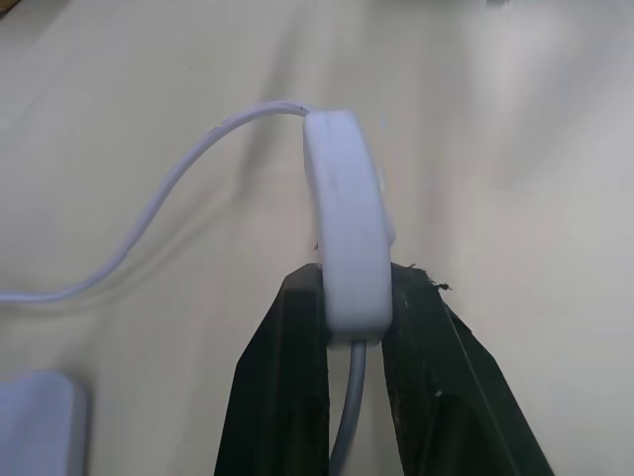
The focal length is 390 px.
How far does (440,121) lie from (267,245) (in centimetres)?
9.4

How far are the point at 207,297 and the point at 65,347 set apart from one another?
0.208ft

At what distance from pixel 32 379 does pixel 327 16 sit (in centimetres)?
23.7

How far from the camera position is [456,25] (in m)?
0.205

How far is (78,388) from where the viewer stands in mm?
141

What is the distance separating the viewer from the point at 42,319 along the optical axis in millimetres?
167

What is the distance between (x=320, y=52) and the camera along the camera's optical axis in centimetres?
22.1

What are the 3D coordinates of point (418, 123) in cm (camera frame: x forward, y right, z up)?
(17.5, 4.6, 5.2)

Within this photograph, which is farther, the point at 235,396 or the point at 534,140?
the point at 534,140

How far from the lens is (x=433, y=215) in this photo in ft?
0.488

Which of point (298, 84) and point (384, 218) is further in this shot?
point (298, 84)

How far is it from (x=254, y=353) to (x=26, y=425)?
0.369ft

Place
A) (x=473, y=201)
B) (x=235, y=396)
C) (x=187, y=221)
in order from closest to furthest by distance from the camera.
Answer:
(x=235, y=396) < (x=473, y=201) < (x=187, y=221)

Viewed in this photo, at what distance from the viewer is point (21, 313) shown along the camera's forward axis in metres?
0.172

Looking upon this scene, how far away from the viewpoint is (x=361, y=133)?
89mm

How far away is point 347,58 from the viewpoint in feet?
0.696

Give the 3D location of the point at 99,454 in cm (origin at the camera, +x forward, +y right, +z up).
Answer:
(13.2, -7.5, -7.4)

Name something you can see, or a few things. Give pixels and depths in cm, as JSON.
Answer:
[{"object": "switch", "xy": [347, 233], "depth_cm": 7.6}]
